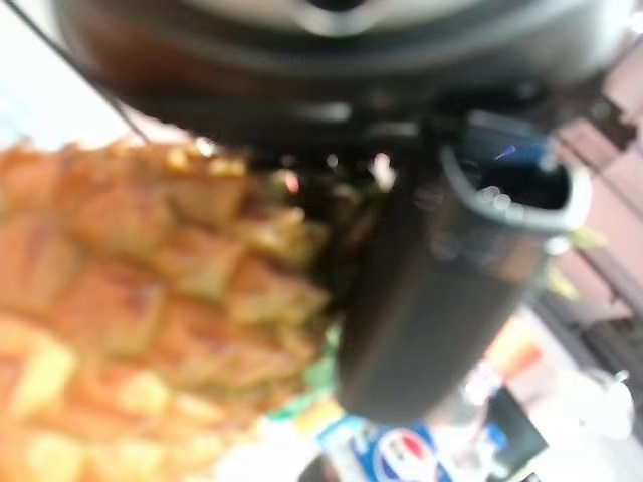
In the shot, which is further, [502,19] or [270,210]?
[270,210]

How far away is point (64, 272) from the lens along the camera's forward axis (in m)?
0.064

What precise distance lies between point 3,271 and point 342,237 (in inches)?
2.79

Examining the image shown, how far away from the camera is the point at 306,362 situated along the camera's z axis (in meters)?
0.080

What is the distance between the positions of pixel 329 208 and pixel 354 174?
11 mm

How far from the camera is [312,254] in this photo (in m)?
0.074

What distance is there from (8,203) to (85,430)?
0.173 feet

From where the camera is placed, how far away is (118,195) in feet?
0.218

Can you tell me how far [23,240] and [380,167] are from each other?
0.266 ft

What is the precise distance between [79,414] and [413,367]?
0.070m

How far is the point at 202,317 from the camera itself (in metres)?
0.067

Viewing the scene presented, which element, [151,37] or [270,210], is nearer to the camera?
[151,37]

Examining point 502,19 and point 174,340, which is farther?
point 174,340

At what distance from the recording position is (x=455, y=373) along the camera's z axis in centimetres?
6.3

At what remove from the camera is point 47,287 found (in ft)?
0.202

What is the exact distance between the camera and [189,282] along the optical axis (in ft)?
0.217

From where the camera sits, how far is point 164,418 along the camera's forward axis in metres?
0.070

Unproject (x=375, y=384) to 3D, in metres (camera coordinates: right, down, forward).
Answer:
(0.009, 0.030, 0.069)

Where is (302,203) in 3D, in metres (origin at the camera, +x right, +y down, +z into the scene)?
(-0.009, -0.013, 0.079)

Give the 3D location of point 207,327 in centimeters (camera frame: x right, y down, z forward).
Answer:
(-2.9, 1.7, 6.7)
